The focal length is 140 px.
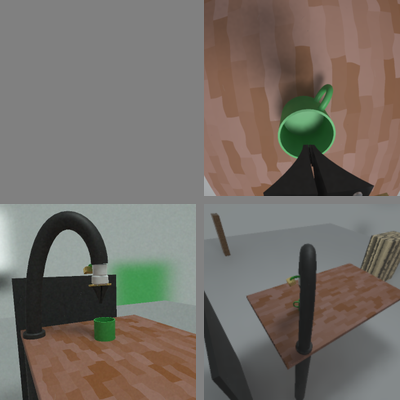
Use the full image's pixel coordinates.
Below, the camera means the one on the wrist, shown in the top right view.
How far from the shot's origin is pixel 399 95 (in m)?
0.275

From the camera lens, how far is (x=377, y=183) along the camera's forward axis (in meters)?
0.344

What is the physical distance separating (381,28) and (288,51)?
7.55 inches

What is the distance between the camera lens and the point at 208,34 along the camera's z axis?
0.714 feet

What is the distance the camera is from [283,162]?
29.5 cm

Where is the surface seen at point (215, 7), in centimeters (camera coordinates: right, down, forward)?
(-16.6, -17.7, 20.4)

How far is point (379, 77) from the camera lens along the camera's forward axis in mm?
262

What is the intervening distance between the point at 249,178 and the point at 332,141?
0.802 feet

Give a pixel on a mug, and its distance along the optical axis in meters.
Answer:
(307, 123), 0.270 meters

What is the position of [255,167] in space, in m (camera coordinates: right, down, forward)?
(-0.107, 0.161, 0.295)

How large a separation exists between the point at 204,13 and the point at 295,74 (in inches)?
8.89

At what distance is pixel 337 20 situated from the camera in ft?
0.755

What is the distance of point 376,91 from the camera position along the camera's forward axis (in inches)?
10.59

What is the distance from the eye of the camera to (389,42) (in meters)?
0.245
